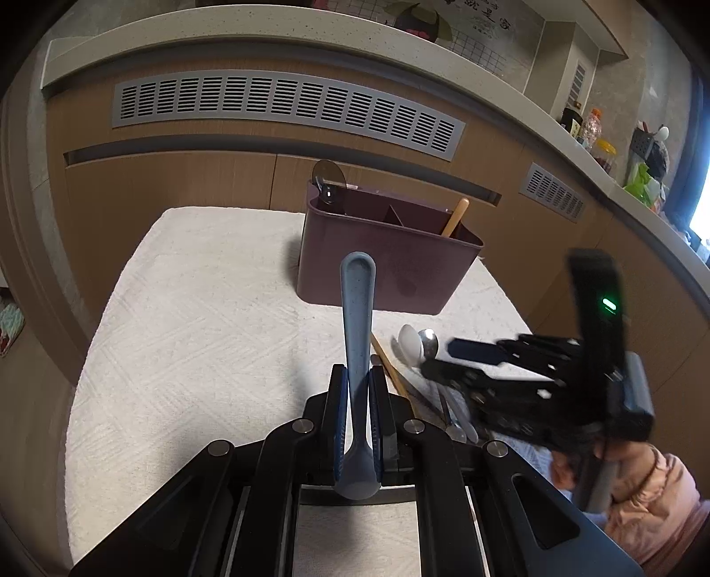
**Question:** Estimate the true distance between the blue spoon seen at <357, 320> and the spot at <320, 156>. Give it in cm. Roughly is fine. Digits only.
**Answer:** 38

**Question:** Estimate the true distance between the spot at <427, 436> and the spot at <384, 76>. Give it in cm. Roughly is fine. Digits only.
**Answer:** 44

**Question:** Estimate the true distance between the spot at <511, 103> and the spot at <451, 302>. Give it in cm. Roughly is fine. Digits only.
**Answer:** 37

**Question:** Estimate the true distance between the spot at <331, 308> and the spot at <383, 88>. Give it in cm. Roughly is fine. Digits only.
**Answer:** 34

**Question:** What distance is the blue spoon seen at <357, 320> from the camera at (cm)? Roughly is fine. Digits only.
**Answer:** 9

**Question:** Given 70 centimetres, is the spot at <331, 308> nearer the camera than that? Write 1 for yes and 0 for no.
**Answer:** 1

